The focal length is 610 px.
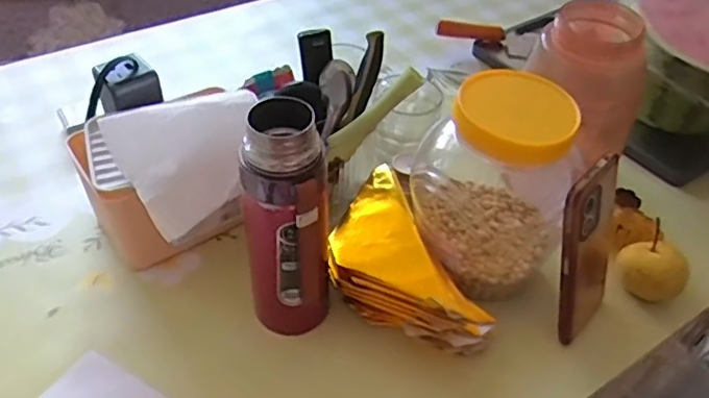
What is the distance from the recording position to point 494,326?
0.54 m

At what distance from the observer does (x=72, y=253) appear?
23.37 inches

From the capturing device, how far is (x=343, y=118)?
60.3cm

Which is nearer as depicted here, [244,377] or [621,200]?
[244,377]

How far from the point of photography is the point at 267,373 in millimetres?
511

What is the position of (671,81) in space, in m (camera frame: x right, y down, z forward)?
(0.332, -0.123, 0.632)

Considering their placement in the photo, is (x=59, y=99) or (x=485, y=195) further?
(x=59, y=99)

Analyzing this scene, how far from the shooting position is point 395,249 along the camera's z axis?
52.1cm

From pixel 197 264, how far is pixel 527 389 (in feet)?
1.05

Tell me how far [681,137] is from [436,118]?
32.4cm

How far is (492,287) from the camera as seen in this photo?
53.8cm

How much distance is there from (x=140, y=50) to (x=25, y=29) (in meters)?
0.44

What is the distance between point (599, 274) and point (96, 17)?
1.13m

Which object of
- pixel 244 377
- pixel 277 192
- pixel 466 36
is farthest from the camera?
pixel 466 36

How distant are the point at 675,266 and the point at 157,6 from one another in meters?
1.17

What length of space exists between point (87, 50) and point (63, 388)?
0.55 metres

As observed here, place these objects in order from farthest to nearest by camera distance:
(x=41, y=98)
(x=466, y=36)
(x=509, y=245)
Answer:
(x=466, y=36) > (x=41, y=98) > (x=509, y=245)

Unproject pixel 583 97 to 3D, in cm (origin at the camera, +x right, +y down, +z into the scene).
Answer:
(21.7, -9.6, 57.4)

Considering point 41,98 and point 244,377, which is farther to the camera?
point 41,98

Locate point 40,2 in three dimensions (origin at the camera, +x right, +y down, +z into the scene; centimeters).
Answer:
(-61.3, -38.4, 118.1)

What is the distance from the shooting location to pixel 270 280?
499 millimetres

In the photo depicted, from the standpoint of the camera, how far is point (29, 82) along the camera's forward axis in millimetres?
785

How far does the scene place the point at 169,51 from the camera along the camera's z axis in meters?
0.90
